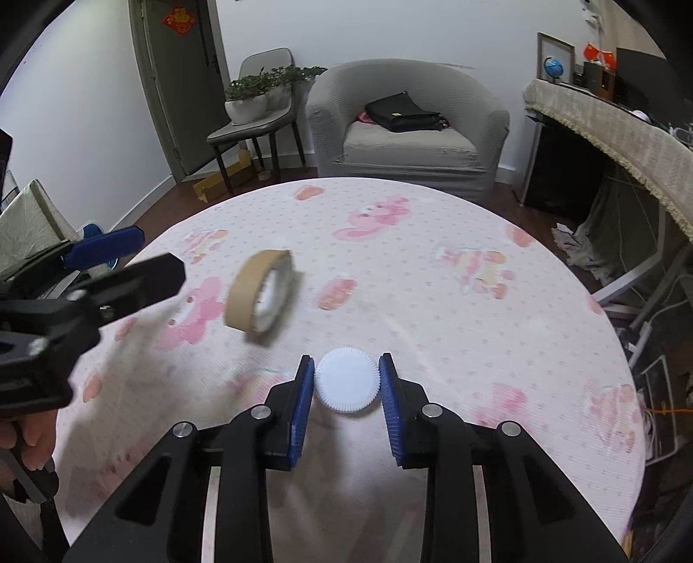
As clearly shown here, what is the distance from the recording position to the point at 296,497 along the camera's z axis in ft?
0.30

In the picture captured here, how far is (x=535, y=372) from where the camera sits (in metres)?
0.12

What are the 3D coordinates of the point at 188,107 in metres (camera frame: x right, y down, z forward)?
(-1.394, -1.639, 1.620)

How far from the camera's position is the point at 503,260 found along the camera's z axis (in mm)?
177

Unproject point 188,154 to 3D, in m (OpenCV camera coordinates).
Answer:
(-1.408, -1.229, 1.847)

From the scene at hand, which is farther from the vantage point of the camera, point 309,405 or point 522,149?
point 522,149

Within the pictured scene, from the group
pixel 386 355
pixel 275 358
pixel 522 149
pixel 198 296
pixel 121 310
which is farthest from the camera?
pixel 522 149

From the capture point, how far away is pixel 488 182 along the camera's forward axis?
83.1cm

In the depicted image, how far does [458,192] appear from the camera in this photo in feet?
2.87

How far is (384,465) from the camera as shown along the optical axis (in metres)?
0.10

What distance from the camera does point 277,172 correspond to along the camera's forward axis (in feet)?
3.79

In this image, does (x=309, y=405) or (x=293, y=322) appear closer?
(x=309, y=405)

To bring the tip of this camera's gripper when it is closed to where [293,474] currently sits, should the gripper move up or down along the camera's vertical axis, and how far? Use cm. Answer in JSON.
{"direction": "down", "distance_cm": 4.8}

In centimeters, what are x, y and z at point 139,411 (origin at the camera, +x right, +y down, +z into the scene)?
(-13.4, 7.8, 12.1)

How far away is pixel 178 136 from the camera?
5.470 ft

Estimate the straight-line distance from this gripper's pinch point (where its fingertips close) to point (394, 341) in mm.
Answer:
31

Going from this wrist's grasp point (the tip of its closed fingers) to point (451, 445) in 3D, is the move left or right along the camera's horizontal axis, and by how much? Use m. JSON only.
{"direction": "right", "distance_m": 0.028}

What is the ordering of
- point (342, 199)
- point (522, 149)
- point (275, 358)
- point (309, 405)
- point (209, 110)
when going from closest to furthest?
1. point (309, 405)
2. point (275, 358)
3. point (342, 199)
4. point (522, 149)
5. point (209, 110)

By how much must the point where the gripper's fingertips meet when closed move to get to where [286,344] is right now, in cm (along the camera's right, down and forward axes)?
(-3.5, -0.6, 2.0)

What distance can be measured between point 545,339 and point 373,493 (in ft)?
0.43

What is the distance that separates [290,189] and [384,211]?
113 millimetres

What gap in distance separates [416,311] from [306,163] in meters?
1.62

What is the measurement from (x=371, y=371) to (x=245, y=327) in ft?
0.23

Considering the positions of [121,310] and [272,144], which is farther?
[272,144]

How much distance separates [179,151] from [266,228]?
7.717ft

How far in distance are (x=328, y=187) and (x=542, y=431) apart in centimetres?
27.9

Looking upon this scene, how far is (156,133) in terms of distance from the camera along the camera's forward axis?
4.831 feet
